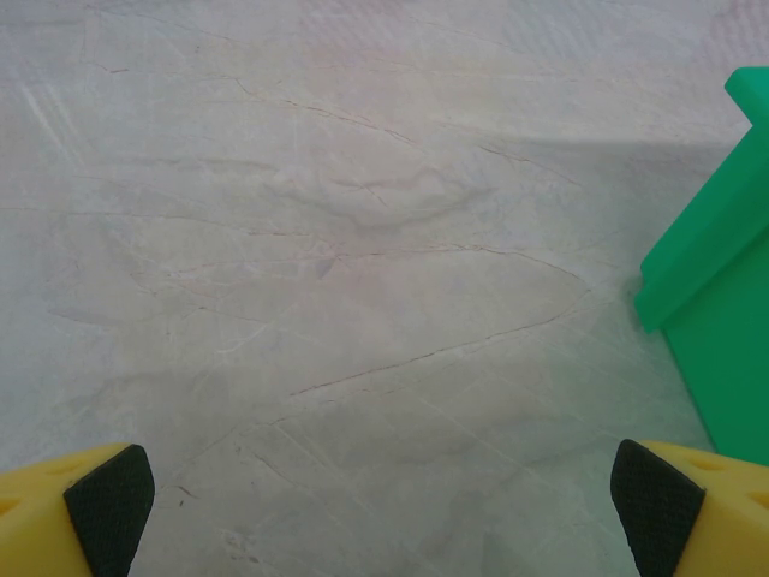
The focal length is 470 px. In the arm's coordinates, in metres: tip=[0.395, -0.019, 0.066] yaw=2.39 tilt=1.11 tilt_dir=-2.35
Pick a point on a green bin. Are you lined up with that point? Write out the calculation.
Green bin: at (717, 277)
Spot straight below the gripper: (370, 523)
Gap right in the picture ≈ 0.101 m
Gap up in the picture ≈ 0.059 m
Picture right, in the arm's axes = (cos(yaw), sin(yaw)) = (cos(2.39), sin(2.39)) = (-0.731, 0.683)
Picture up, in the arm's axes = (-sin(yaw), cos(yaw)) = (-0.683, -0.731)
Move = gap right · picture right + gap up · picture up = 0.101 · (-0.731, 0.683) + 0.059 · (-0.683, -0.731) = (-0.114, 0.026) m
New position = tip + move = (0.395, -0.019) + (-0.114, 0.026) = (0.281, 0.007) m
Length of the move = √((-0.114)² + 0.026²) = 0.117 m
Lined up (within 0.02 m)? 0.117 ≥ 0.02, so no
